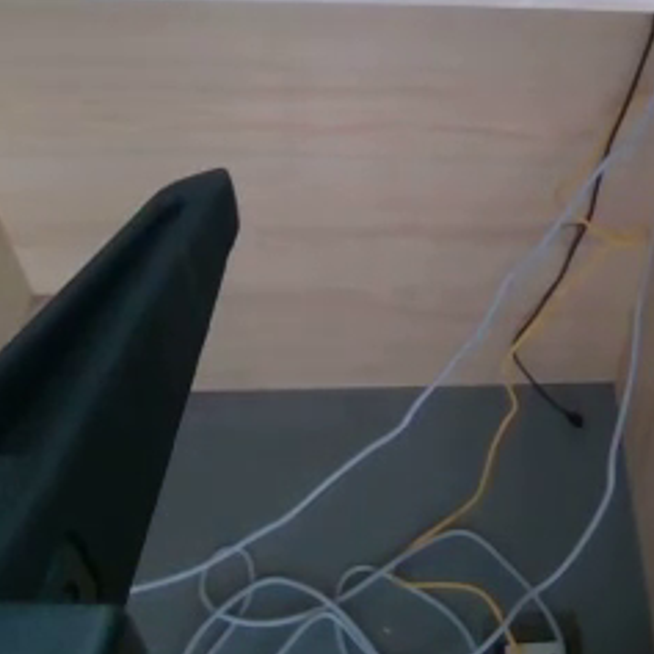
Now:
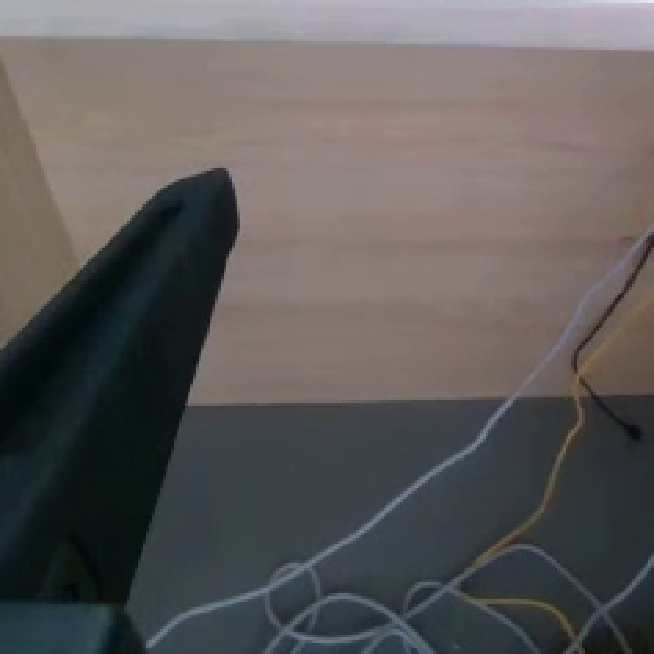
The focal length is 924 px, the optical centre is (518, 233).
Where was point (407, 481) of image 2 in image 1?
[345, 467]
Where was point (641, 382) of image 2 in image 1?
[581, 369]
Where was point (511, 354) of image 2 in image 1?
[450, 341]
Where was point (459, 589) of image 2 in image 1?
[393, 573]
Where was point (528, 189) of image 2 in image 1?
[454, 174]
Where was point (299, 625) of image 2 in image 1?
[231, 608]
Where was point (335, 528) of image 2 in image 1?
[272, 513]
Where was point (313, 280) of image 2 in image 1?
[246, 266]
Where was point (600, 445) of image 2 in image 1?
[539, 432]
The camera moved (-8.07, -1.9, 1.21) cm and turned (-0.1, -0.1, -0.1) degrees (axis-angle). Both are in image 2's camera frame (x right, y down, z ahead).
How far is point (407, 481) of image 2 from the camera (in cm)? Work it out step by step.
In image 1: (345, 467)
Lens distortion: small
With the camera's turn undone = (345, 467) rotated by (0.1, 0.1, 0.1) degrees = (346, 465)
Shift in x = 346 - 407 = -61 px
Pixels from centre = 346 - 518 = -172 px
Depth = (focal length * move right - pixels from centre * move ahead) / shift = (924 * (-8.07) - (-172) * 1.21) / (-61) = (-7456.68 - (-208.12)) / (-61) = -7248.56 / (-61) = 118.8 cm
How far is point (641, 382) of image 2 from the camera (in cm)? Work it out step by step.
In image 1: (581, 369)
Lens distortion: small
With the camera's turn undone = (581, 369) rotated by (0.1, 0.1, 0.1) degrees = (582, 367)
Shift in x = 582 - 641 = -59 px
Pixels from centre = 582 - 518 = 64 px
Depth = (focal length * move right - pixels from centre * move ahead) / shift = (924 * (-8.07) - 64 * 1.21) / (-59) = (-7456.68 - 77.44) / (-59) = -7534.12 / (-59) = 127.7 cm
